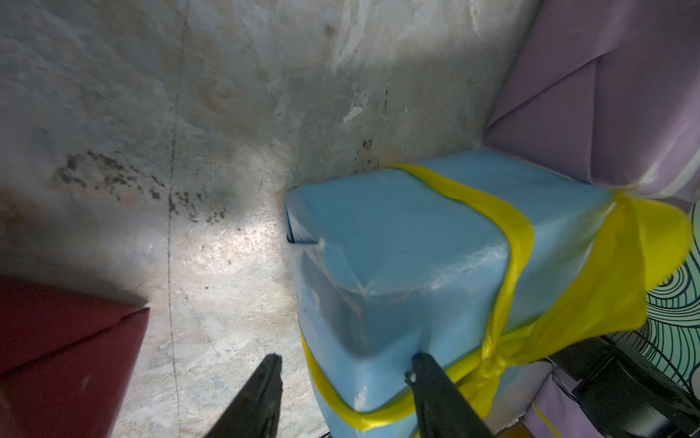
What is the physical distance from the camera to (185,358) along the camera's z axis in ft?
0.492

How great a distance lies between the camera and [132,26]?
0.084 metres

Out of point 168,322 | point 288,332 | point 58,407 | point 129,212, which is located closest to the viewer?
point 58,407

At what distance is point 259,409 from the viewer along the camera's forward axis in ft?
0.234

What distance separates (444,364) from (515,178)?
0.091 metres

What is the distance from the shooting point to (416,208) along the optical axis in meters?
0.101

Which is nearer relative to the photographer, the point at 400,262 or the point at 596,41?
the point at 400,262

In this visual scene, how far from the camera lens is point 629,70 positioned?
0.111 meters

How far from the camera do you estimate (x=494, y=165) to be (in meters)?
0.139

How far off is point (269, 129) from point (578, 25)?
0.539ft

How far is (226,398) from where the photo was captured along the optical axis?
17.9 centimetres

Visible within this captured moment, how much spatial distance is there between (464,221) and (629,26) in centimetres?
11.8

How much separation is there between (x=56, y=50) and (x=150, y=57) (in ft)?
0.083

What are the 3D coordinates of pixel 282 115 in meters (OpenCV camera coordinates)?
(-0.029, -0.047, 0.115)

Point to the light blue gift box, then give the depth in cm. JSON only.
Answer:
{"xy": [398, 245], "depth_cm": 8.4}

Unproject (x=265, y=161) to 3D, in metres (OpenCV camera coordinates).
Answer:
(-0.039, -0.029, 0.121)

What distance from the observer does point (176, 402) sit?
162 mm

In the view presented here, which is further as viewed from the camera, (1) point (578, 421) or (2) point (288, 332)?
(1) point (578, 421)
